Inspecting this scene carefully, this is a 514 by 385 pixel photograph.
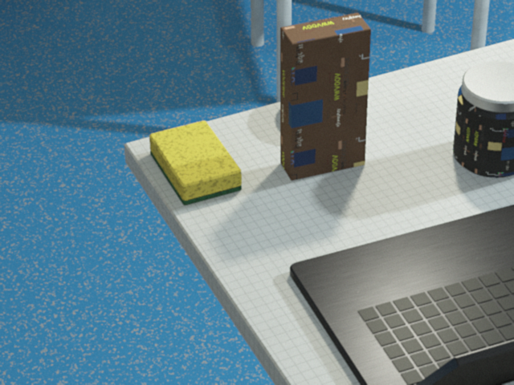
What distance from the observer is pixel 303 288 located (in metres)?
1.531

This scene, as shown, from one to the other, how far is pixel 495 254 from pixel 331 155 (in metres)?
0.226

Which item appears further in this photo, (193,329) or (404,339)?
(193,329)

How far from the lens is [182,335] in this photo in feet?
8.568

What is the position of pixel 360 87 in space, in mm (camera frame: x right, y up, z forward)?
(111, 112, 1644)

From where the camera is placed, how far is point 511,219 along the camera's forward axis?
63.52 inches

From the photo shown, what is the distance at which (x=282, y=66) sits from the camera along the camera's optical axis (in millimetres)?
1630

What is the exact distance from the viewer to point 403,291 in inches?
59.98

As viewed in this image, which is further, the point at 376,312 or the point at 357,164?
the point at 357,164

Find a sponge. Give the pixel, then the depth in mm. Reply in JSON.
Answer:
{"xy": [195, 163], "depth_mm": 1669}

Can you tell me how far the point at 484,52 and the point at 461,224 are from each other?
0.362 metres

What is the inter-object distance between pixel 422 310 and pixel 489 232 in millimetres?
146

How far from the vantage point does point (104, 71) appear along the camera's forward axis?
10.717ft

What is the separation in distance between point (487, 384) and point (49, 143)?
1.783 meters

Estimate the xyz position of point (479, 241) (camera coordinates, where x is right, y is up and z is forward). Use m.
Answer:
(0.230, -0.051, 1.584)

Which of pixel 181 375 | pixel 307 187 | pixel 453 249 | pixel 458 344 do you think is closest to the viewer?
pixel 458 344

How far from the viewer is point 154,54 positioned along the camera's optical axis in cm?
332.1

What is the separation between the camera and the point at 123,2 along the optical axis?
349.7 centimetres
